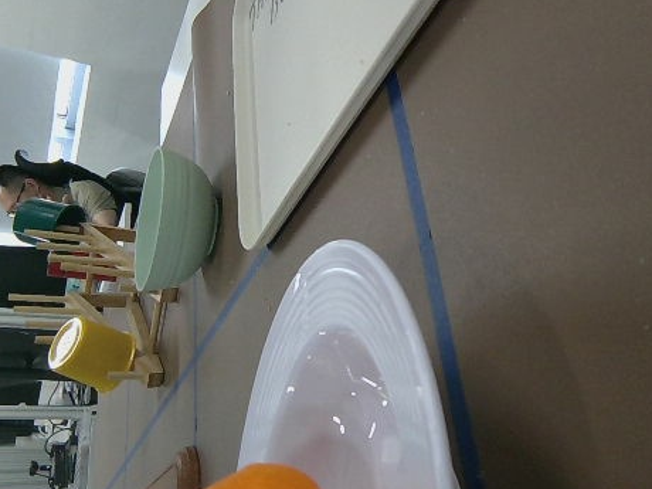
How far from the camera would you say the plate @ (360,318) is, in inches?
8.8 inches.
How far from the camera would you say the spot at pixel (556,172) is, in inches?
8.0 inches.
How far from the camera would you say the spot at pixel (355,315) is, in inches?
9.0 inches.
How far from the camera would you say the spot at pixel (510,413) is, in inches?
8.3 inches.
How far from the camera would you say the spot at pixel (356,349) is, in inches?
9.4 inches.
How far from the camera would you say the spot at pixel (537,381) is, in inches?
7.9 inches.
